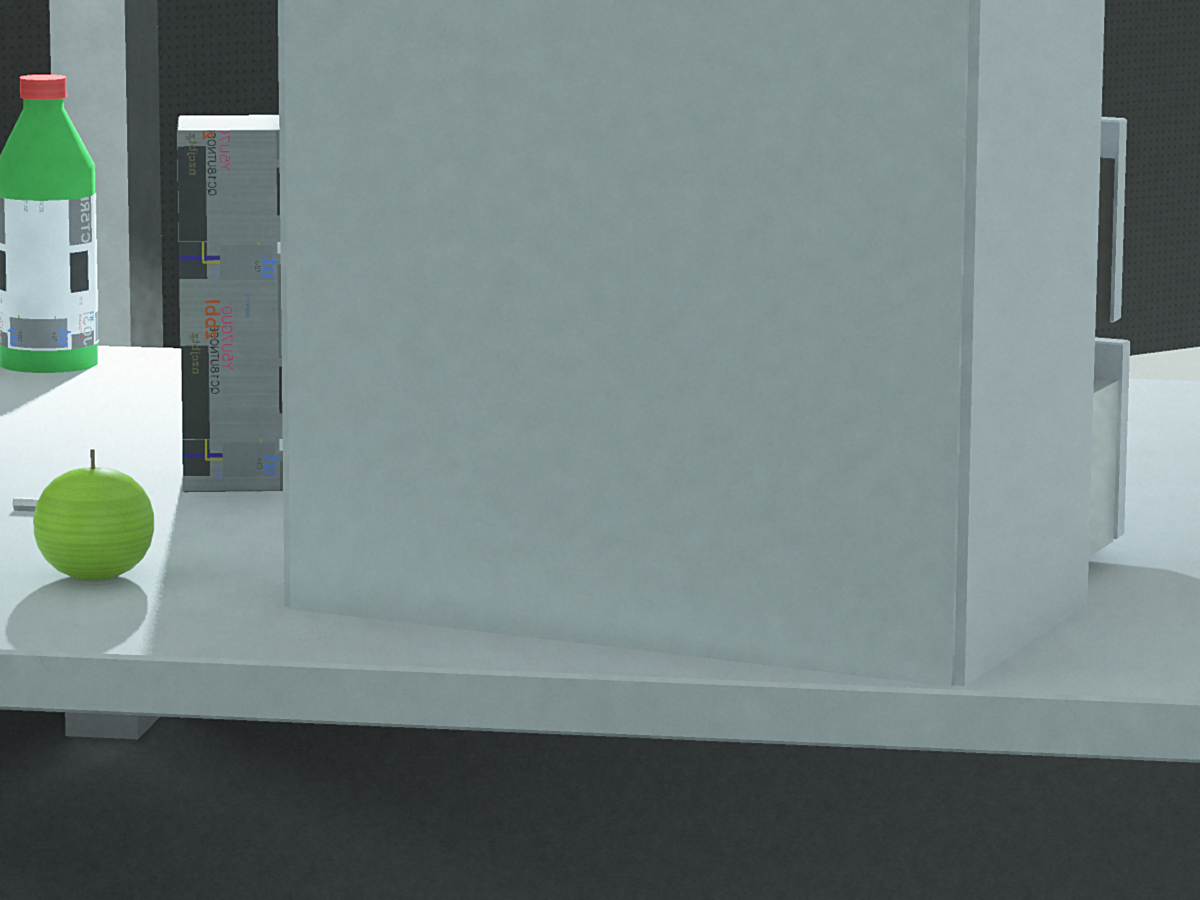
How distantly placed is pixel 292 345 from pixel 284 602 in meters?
0.133

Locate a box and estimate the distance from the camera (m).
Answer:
(230, 303), 2.324 m

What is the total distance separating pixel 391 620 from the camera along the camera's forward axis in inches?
80.58

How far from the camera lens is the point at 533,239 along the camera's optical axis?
197.6 cm

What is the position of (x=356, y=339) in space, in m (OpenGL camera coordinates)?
(-0.120, 0.054, -2.027)

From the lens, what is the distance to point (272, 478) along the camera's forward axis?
2.346m

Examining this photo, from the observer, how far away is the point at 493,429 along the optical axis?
6.573ft

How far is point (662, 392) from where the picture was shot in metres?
1.962

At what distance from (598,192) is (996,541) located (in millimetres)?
251

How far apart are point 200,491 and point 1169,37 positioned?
218.17 inches

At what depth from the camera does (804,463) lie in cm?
193.7

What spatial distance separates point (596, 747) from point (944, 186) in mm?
3210

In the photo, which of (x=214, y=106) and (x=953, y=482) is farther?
(x=214, y=106)

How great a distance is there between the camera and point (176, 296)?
6.549 m

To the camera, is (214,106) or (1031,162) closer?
(1031,162)

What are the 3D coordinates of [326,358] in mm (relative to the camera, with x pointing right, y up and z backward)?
(-135, 45, -2036)

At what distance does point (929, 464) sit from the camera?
1910 millimetres

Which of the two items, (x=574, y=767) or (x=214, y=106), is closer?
(x=574, y=767)
